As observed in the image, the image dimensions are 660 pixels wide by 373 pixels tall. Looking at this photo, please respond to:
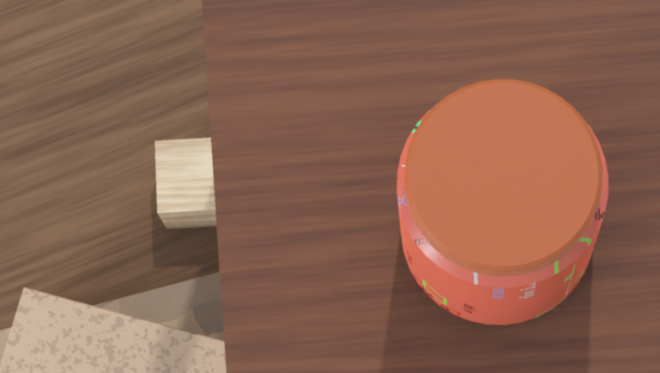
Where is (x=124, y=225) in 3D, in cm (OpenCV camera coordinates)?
(-13.5, 2.6, 155.7)

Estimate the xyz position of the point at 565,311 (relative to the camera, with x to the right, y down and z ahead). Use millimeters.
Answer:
(109, 58, 1095)

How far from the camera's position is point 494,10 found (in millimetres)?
1127

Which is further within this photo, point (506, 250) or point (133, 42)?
point (133, 42)

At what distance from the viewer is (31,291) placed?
1479 millimetres

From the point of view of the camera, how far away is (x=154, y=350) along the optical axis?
1.47m

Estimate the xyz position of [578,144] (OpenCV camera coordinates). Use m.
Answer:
(0.103, -0.018, 0.984)

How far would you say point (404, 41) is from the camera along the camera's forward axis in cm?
112.6

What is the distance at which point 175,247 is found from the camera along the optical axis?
5.093ft

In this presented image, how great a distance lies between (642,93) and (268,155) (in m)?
0.18

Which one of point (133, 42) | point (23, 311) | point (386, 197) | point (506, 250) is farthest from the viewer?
point (133, 42)

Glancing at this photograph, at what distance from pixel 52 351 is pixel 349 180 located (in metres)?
0.41

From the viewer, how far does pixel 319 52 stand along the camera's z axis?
1127mm

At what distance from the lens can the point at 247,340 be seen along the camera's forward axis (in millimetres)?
1099

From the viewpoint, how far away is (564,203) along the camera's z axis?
3.211 feet

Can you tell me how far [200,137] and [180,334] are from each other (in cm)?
15.9

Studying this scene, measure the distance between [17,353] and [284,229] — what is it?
40.9 centimetres

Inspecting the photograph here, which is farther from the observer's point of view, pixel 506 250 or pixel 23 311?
pixel 23 311

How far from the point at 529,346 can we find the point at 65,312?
1.512 feet

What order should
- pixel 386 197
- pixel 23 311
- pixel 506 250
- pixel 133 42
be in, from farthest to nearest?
pixel 133 42 → pixel 23 311 → pixel 386 197 → pixel 506 250

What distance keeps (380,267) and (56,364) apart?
419mm

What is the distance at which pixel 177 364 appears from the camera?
1.47 m
